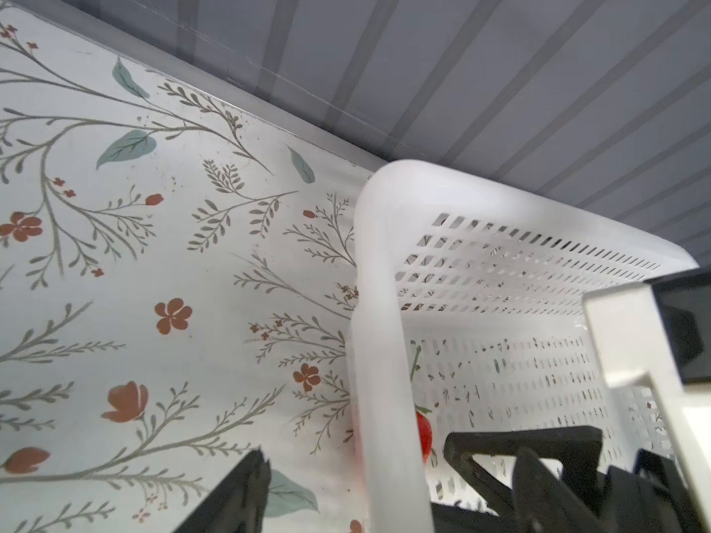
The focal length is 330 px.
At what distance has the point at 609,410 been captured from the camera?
0.289m

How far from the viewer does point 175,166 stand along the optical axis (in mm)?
206

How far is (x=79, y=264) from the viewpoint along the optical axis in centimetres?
16.7

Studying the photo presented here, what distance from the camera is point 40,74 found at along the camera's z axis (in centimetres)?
19.5

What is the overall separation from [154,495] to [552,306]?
11.43 inches

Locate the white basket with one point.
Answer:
(384, 299)

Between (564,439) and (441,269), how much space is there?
0.099 meters

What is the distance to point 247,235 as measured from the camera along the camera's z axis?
8.21 inches

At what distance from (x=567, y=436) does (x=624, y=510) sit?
0.141 ft

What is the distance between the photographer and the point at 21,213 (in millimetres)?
165

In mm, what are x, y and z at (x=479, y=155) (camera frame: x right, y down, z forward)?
(120, -99, 311)

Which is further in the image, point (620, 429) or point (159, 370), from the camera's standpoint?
point (620, 429)

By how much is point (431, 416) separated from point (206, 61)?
0.289m

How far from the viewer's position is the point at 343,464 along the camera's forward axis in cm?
17.7

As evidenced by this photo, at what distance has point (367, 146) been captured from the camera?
0.316 meters

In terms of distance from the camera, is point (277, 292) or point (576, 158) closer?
point (277, 292)

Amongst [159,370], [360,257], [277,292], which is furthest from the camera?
[277,292]

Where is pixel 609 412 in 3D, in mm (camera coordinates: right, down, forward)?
(242, 130, 289)
